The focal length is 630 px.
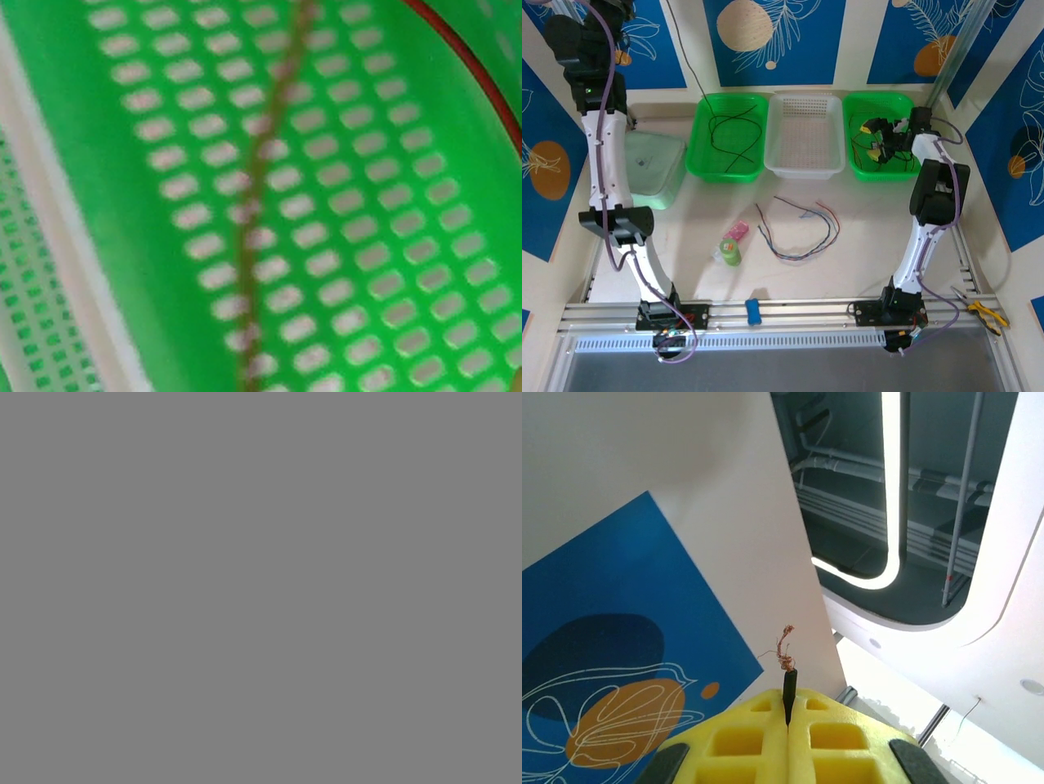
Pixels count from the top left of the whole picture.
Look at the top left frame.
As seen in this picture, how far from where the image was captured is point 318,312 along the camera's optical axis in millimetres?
147

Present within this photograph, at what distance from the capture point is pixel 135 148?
0.143 meters

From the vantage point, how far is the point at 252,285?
144mm

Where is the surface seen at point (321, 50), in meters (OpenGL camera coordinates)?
(0.015, 0.037, -0.159)

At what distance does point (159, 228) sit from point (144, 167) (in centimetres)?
1.4

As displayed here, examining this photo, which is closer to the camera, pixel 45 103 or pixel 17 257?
pixel 45 103

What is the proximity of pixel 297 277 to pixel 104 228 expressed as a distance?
4.5cm

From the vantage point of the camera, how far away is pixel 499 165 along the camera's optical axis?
15.9 centimetres

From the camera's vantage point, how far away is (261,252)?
146 millimetres

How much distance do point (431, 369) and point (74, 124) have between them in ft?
0.328

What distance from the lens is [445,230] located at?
0.158 metres

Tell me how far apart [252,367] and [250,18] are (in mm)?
83

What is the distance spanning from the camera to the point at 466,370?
0.503 feet

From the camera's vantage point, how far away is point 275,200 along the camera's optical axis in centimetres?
14.9

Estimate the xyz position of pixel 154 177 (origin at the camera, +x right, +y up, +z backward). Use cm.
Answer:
(-2.4, 0.4, -14.3)

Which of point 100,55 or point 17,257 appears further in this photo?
point 17,257
